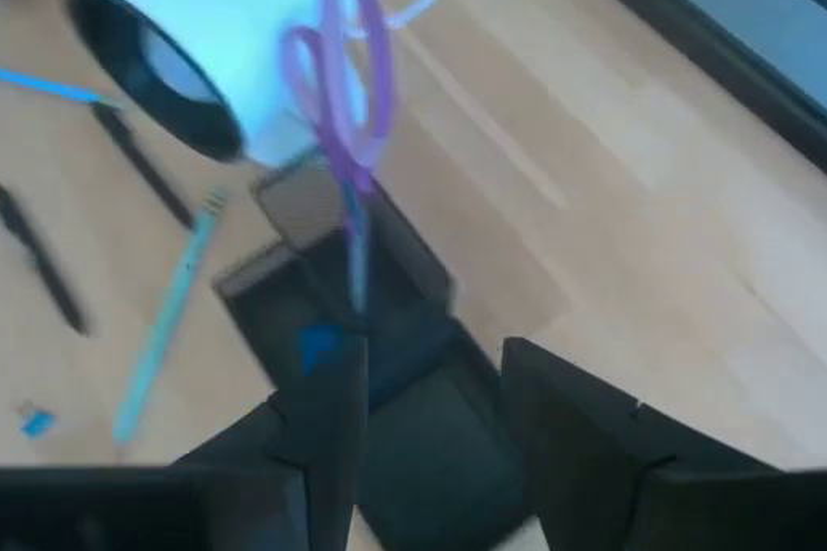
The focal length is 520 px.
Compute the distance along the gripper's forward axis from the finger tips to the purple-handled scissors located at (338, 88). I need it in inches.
6.3 inches
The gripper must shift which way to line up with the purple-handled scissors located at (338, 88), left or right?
Left
